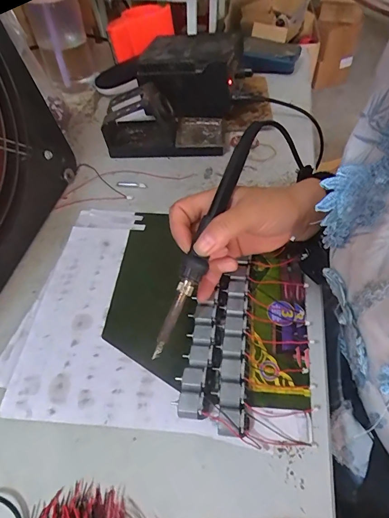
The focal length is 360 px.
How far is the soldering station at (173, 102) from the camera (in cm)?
53.4
